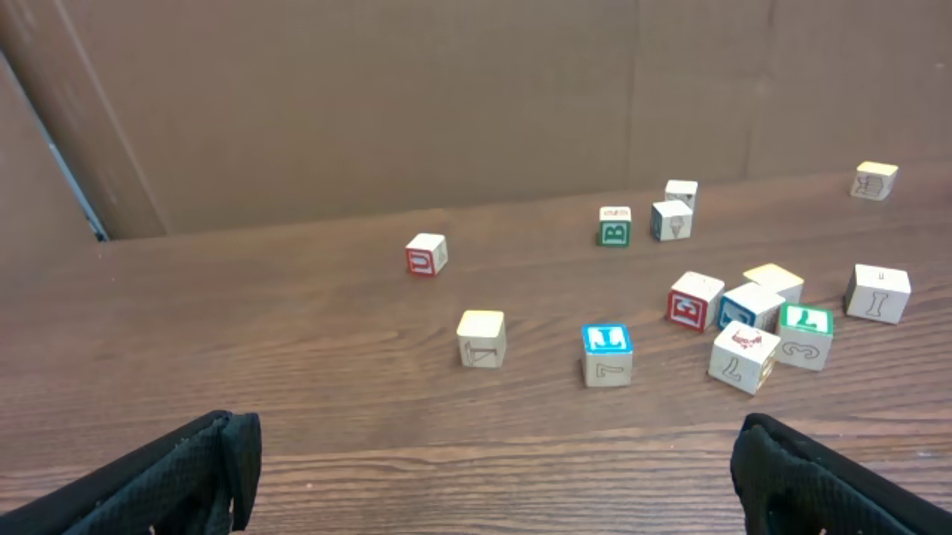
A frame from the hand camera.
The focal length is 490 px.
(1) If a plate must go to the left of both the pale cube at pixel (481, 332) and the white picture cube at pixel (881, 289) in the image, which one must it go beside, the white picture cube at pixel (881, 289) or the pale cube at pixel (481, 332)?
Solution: the pale cube
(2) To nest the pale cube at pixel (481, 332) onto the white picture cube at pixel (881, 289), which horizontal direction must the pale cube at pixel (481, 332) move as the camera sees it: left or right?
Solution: right
